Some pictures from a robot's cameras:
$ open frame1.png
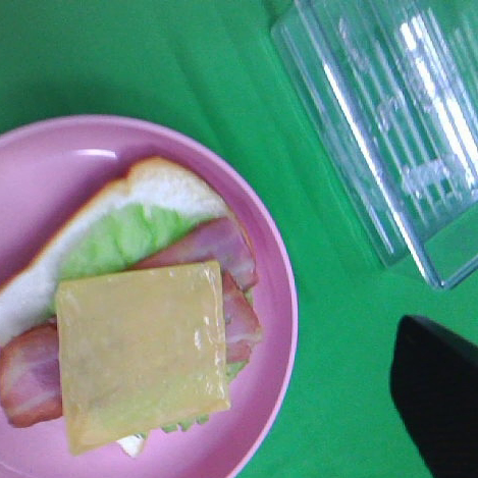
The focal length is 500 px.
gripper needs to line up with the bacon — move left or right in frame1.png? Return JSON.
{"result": "left"}
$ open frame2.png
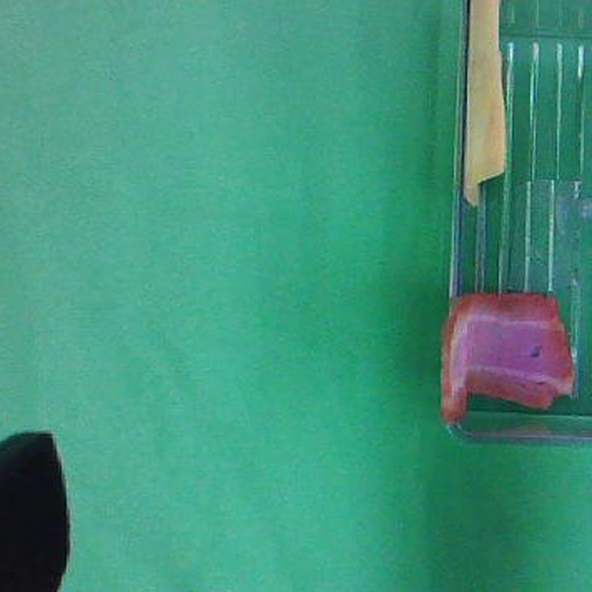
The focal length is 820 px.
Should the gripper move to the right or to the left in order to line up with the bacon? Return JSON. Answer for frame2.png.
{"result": "right"}
